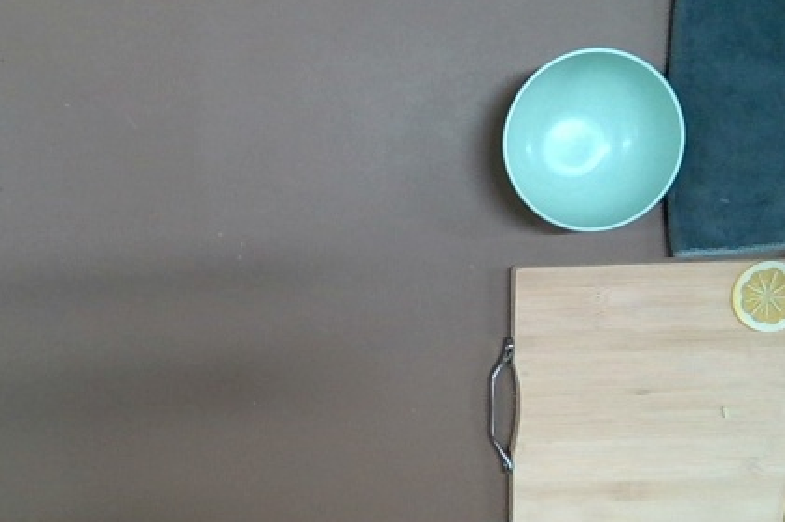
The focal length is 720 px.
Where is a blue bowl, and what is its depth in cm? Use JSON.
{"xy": [597, 127], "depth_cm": 56.8}
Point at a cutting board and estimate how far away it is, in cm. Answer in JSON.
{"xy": [662, 411], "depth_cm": 59.7}
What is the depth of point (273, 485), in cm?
62.8
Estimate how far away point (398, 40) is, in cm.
57.4
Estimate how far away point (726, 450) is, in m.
0.600
